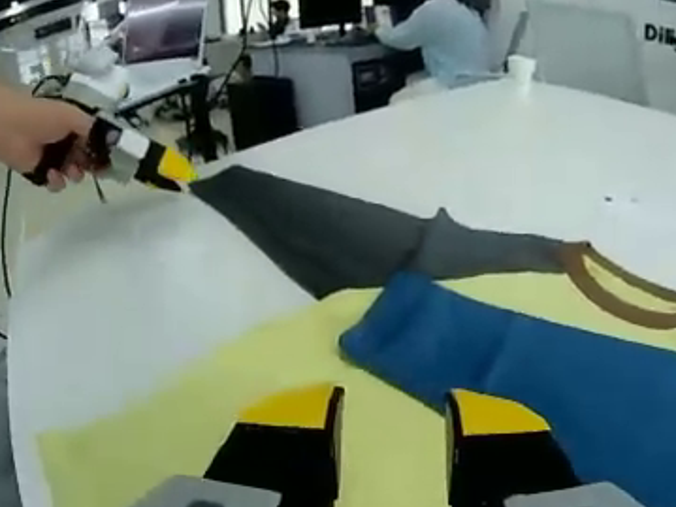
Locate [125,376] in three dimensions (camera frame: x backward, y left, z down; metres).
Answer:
(-0.245, 0.152, 0.089)

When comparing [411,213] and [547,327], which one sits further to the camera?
[411,213]

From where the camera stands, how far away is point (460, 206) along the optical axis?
0.392 metres

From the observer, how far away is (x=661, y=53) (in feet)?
5.055

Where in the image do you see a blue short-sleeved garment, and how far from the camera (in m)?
(590, 408), 0.181 m

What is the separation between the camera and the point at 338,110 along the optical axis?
2.222 meters

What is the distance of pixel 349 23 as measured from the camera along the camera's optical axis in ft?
8.646

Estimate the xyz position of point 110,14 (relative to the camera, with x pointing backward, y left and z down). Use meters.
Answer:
(-4.559, 3.646, -3.457)

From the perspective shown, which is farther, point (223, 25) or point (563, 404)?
point (223, 25)

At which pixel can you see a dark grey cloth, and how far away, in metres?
(345,230), 0.372 metres

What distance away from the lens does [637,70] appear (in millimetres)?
923

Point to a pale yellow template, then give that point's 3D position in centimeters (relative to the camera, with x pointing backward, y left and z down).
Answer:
(166, 425), at (-21.2, 10.6, 10.5)

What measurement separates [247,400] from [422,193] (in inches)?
11.38

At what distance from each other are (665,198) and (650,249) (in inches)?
5.25

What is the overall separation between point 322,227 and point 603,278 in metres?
0.255

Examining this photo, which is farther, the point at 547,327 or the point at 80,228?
the point at 80,228

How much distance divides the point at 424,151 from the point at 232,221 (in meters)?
0.277

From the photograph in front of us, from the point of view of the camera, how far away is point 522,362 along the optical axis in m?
0.219

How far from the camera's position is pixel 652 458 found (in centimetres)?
14.2

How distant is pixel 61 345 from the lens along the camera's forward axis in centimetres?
26.9
